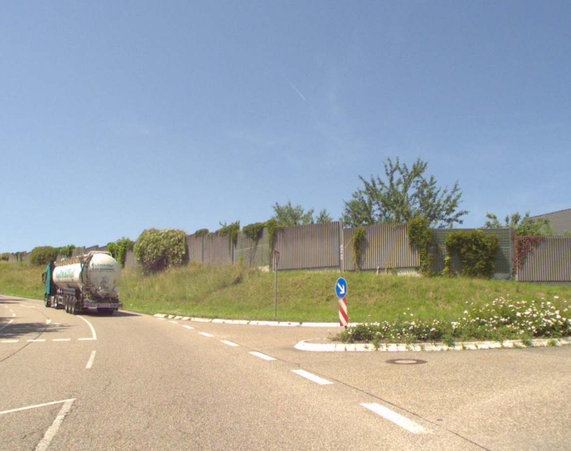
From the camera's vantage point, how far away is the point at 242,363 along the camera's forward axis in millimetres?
9749

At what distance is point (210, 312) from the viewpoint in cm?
2381

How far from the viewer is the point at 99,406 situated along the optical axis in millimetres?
6109

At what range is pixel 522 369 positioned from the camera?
8.61 metres

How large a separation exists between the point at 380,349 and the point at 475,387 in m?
4.39

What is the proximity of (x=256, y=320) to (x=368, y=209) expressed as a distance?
15.5m

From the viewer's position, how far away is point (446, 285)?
25.7 m

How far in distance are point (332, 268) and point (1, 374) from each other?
79.4ft

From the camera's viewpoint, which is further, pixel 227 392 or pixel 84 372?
pixel 84 372

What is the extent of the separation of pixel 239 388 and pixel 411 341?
611cm

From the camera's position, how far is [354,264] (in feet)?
100

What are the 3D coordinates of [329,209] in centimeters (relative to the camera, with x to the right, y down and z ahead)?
(373, -127, 4469)

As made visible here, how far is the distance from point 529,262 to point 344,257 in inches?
410

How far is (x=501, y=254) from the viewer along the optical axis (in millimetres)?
28926

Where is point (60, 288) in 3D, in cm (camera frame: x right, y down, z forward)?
(-1709, 465, 3425)

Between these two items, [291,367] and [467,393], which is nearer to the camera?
[467,393]

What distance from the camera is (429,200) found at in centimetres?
3372

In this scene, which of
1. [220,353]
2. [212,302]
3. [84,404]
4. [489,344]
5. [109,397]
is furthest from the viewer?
[212,302]

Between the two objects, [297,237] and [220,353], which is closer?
[220,353]

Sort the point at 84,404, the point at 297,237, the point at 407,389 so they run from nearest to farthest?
the point at 84,404 → the point at 407,389 → the point at 297,237

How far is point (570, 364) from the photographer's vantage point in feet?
29.9

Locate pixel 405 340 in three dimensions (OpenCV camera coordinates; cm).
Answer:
(297, 289, 1215)

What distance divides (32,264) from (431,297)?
69.2m
